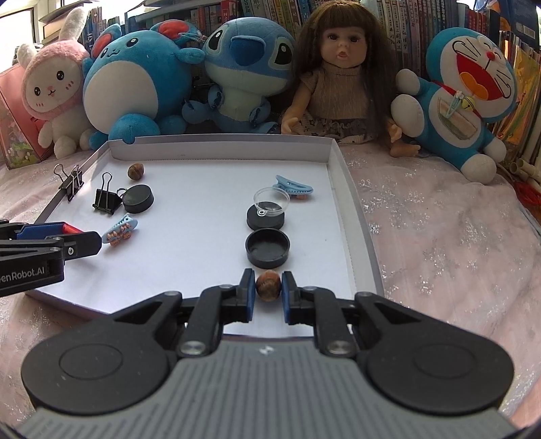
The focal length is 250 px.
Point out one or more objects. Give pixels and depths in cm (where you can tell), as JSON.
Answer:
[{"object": "loose binder clip", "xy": [107, 199], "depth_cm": 22.6}, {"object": "brown nut", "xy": [268, 285], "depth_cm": 15.9}, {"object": "clear cup", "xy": [272, 201]}, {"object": "black puck", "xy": [138, 198], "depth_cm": 23.1}, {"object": "open black lid", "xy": [268, 248], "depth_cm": 19.3}]

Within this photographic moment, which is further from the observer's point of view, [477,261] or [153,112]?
[153,112]

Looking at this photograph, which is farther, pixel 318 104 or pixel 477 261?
pixel 318 104

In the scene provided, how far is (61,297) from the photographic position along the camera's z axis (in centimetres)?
15.4

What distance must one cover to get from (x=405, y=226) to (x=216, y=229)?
0.574 feet

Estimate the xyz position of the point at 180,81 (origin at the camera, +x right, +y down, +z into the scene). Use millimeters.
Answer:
(-127, -195, 315)

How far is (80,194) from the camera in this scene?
0.791 ft

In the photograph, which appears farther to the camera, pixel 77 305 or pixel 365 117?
pixel 365 117

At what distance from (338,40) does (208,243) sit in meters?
0.29

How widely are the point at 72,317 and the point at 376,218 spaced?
27.6 centimetres

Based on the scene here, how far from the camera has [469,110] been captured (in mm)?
257

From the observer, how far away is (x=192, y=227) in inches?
8.60

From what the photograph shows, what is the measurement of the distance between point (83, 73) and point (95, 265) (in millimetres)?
369

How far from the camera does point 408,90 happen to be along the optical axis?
0.30m

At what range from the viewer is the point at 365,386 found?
4.1 cm

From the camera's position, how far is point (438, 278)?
0.17 m

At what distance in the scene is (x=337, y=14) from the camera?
236 mm

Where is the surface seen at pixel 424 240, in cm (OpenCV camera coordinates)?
(14.4, 2.3, 19.7)
